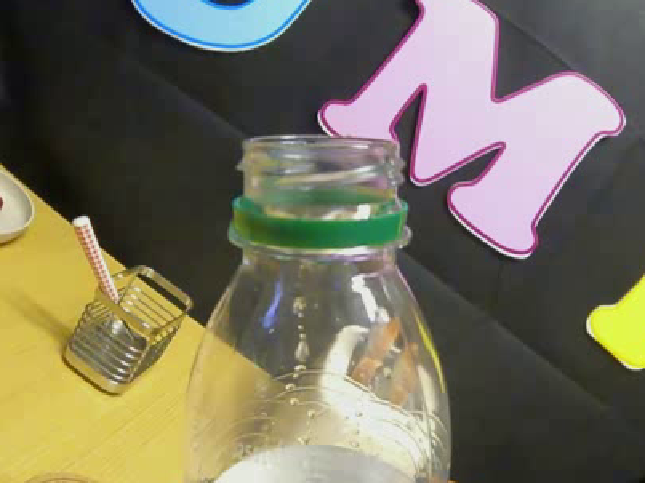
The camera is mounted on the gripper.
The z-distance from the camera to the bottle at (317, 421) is 3.5 inches.
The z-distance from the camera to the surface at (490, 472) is 29.1 inches.
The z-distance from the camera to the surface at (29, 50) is 28.5 inches.
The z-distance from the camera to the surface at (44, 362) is 17.8 inches.
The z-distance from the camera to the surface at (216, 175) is 28.0 inches.
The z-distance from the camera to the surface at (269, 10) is 26.4 inches.
